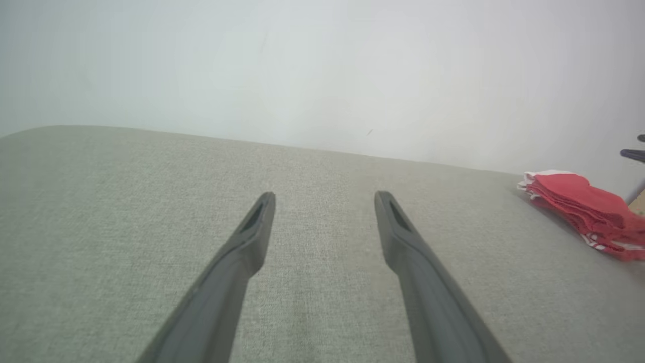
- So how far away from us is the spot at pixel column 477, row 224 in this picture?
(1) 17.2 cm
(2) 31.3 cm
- 2
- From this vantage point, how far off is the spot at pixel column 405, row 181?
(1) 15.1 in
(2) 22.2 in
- 1
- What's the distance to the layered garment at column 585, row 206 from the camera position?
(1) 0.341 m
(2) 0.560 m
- 1
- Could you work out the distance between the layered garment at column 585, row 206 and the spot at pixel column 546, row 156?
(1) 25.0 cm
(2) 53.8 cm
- 2
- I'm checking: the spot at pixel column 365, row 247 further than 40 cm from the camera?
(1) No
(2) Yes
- 1
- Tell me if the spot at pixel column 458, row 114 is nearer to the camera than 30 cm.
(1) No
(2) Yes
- 1
